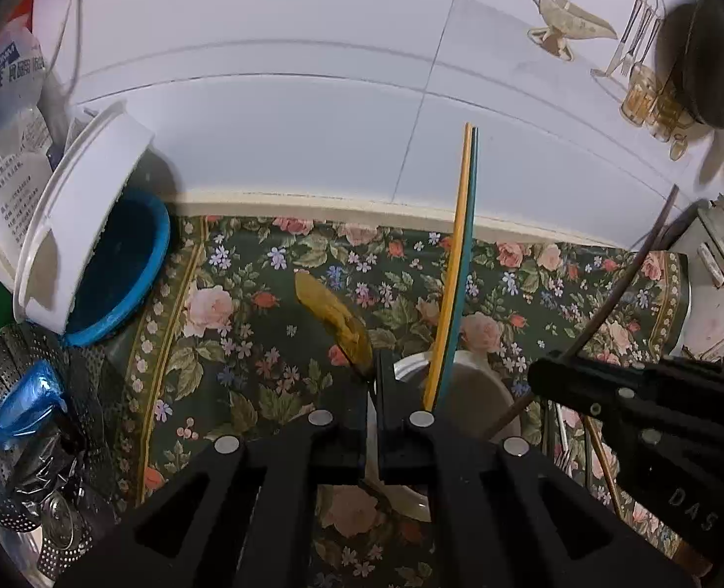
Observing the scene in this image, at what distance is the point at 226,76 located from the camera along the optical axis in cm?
18.5

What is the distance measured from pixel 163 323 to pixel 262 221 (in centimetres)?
14.5

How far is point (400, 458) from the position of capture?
2.71 inches

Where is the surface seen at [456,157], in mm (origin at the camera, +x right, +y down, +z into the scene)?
(93, -135, 267)

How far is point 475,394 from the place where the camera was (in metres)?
0.168

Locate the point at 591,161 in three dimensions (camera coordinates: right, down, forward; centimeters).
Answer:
(26.9, -15.5, 25.3)

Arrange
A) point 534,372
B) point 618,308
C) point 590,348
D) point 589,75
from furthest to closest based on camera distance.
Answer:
1. point 618,308
2. point 590,348
3. point 589,75
4. point 534,372

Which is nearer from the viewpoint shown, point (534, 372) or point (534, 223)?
point (534, 372)

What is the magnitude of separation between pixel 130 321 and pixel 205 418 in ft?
0.368

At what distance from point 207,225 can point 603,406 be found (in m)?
0.352

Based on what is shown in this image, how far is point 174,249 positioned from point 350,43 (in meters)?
0.256

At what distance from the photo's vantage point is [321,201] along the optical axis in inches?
11.85

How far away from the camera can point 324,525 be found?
17.1 cm

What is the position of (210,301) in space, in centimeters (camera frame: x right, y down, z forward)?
(-14.3, 0.8, 25.9)

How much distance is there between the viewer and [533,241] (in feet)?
1.144

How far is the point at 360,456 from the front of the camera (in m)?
0.070

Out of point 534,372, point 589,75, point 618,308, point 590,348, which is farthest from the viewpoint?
point 618,308

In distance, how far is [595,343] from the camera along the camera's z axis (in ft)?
1.007

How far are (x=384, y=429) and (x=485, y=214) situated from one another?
0.317 meters

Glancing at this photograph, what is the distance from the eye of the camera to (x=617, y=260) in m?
0.322

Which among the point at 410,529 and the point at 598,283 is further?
the point at 598,283

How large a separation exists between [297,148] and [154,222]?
0.157 metres
